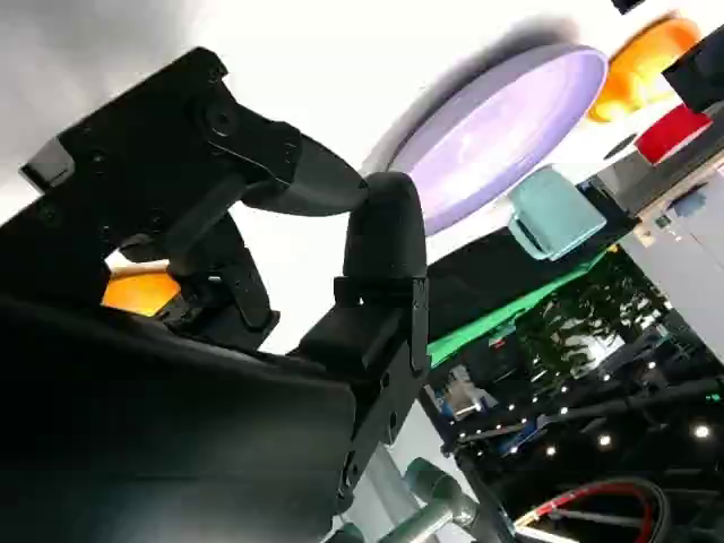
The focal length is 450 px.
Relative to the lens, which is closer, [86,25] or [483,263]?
[86,25]

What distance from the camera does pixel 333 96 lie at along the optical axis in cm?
21.2

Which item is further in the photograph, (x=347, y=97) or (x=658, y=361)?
(x=658, y=361)

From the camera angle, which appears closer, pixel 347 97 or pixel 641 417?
pixel 347 97

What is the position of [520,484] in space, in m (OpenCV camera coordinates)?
(1.775, 2.352, 4.939)

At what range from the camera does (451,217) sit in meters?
0.413

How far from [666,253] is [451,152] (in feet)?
8.870

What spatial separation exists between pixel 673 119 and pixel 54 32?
0.789 meters

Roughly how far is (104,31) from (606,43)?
336 mm

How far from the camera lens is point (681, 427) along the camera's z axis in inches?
161.32

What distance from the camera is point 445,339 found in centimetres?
95.4

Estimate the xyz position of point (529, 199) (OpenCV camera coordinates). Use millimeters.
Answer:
(200, -91, 528)

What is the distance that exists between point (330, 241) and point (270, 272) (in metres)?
0.053

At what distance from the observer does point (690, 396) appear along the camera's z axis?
13.345 feet

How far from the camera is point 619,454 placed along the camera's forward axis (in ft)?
14.313

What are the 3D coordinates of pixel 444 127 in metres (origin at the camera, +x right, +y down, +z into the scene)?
(0.046, -0.083, 0.249)

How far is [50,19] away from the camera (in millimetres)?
123

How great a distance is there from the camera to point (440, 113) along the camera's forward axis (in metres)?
0.253

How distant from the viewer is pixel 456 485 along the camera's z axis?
4.325 feet

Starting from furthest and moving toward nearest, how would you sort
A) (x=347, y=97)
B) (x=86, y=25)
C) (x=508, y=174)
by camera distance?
(x=508, y=174) → (x=347, y=97) → (x=86, y=25)

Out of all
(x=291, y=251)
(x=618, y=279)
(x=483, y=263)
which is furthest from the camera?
(x=618, y=279)

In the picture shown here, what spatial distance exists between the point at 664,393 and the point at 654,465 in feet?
2.297

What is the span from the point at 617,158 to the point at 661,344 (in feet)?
14.336
